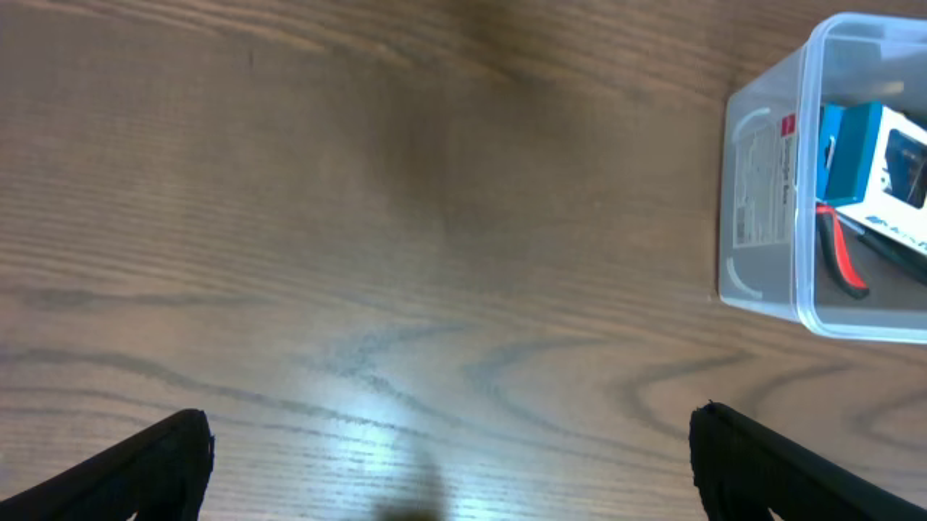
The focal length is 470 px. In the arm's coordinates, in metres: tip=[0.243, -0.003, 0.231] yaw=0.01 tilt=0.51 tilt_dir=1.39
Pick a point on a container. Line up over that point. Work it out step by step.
Container: at (858, 65)
Going straight down, the gripper lands at: (428, 323)
Offset right in the image: about 0.281 m
Offset up in the image: about 0.176 m
Image right, in the arm's axes = (cos(yaw), sin(yaw)) = (cos(0.01), sin(0.01)) = (1.000, 0.010)
Image up, in the arm's axes = (-sin(yaw), cos(yaw)) = (-0.010, 1.000)
Move = offset right * image right + offset up * image up = 0.281 * (1.000, 0.010) + 0.176 * (-0.010, 1.000) = (0.279, 0.179) m
Goal = tip + move = (0.243, -0.003) + (0.279, 0.179) = (0.522, 0.176) m
Length of the move = sqrt(0.279^2 + 0.179^2) = 0.331 m
Lined up already (within 0.02 m)? 0.331 >= 0.02, so no
